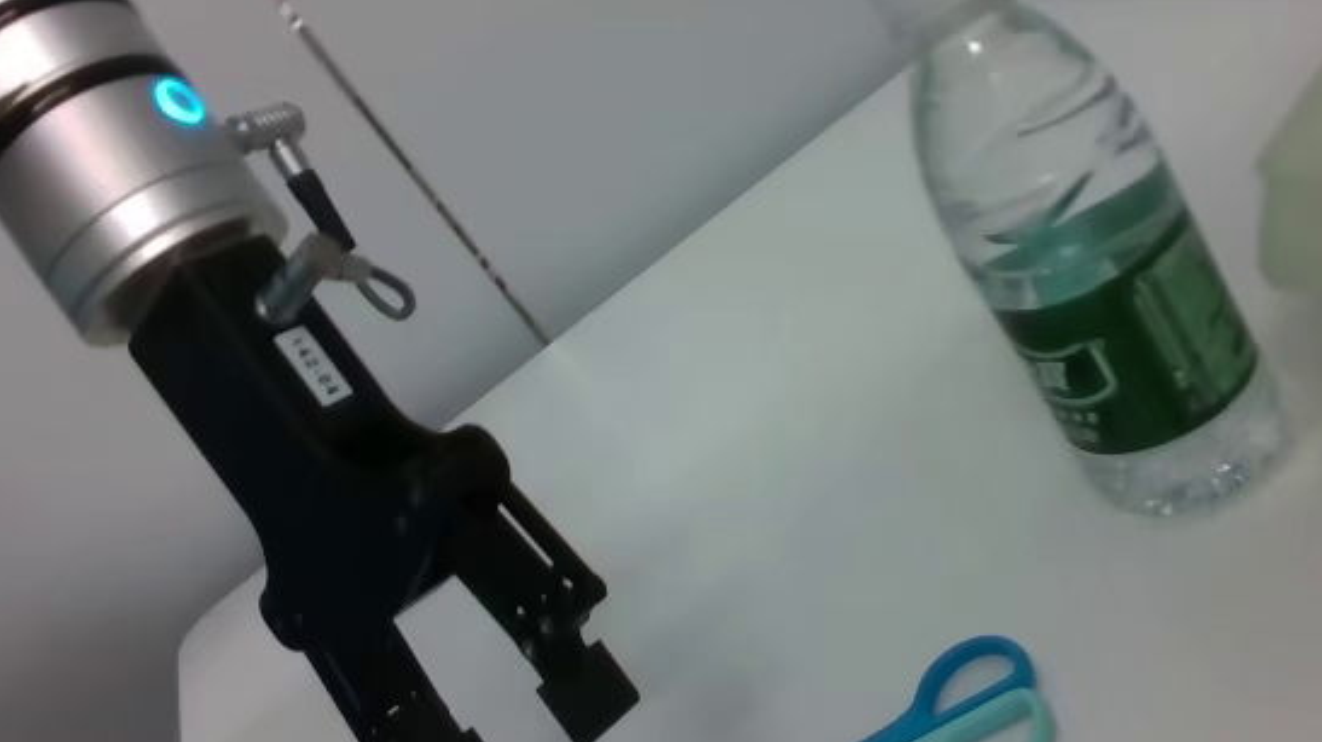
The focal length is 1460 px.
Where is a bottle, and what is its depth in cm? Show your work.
Position in the image: (1054, 199)
Endpoints: (966, 265), (1164, 159)
Apparent span = √((1164 − 966)² + (265 − 159)²) = 225 px
Physical span ≈ 5.7 cm
Depth = focal length × physical span ÷ apparent span = 1460 × 5.7 ÷ 225 = 37.0 cm
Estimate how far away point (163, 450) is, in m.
0.787
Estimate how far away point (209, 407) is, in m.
0.358
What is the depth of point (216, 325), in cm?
35.2
